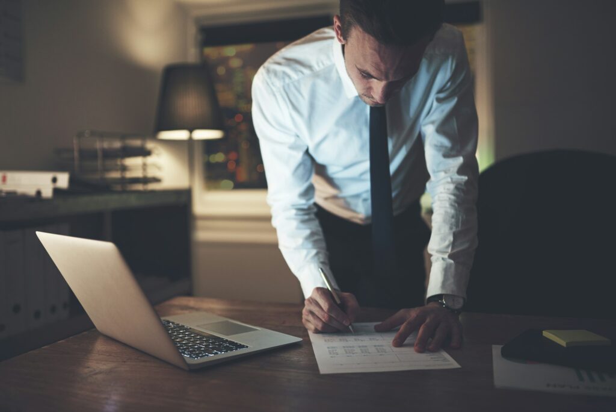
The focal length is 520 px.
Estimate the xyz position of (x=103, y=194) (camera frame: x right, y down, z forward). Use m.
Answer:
(-0.80, -0.04, 2.04)

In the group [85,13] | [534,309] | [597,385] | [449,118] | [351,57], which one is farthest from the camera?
[85,13]

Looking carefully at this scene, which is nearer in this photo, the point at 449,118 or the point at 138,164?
the point at 449,118

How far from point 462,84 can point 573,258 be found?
65 cm

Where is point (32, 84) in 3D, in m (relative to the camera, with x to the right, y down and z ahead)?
(-1.19, -0.52, 2.23)

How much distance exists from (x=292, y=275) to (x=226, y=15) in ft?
5.80

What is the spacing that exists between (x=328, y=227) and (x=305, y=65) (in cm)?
53

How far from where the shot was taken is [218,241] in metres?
3.40

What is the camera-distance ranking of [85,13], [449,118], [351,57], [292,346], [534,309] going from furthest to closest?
[85,13] > [534,309] > [449,118] > [351,57] > [292,346]

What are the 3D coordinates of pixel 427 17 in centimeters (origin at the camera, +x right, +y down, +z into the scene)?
(23, -36, 99)

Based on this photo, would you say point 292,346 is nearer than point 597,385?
No

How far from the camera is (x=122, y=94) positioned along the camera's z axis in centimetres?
290

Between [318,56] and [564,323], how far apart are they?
0.84m

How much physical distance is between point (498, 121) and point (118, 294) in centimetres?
257

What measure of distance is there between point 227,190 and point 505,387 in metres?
3.02

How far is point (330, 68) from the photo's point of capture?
1.33 meters

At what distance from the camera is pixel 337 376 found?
2.41ft

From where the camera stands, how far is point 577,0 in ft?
9.00

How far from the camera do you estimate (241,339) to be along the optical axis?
90 cm

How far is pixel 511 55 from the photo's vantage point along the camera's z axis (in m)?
2.86

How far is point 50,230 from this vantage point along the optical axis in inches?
72.0

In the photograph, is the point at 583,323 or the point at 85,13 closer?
the point at 583,323

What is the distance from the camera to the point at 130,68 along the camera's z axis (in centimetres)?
297
